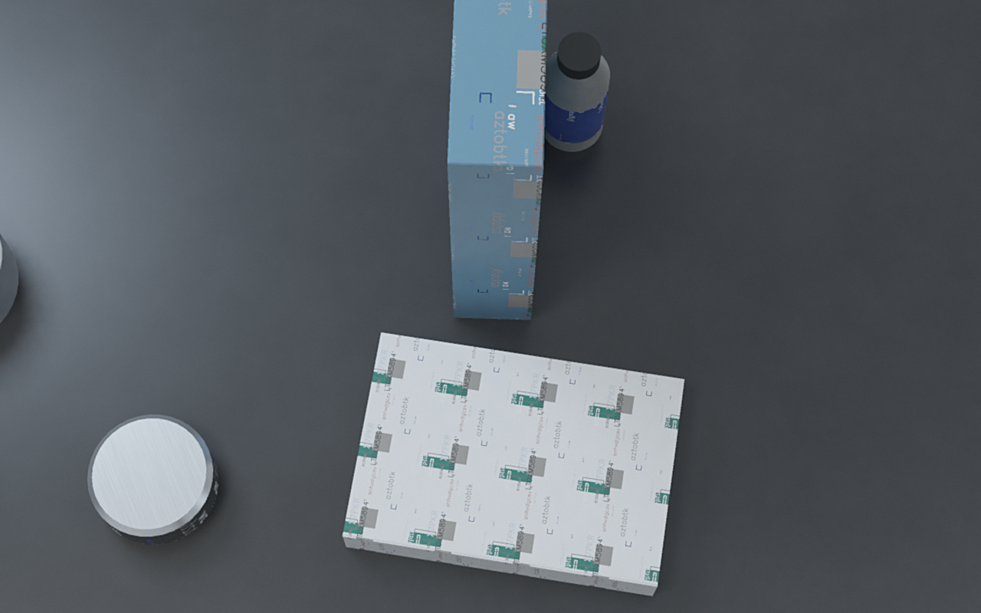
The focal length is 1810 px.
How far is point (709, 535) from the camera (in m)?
1.248
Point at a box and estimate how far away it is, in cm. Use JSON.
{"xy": [496, 155], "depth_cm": 104.3}
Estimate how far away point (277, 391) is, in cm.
128.1
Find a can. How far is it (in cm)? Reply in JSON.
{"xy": [152, 479], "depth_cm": 122.3}
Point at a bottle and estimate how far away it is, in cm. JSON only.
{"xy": [575, 93], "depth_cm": 126.0}
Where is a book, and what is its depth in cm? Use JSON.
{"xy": [515, 464], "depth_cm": 122.7}
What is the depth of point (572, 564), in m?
1.205
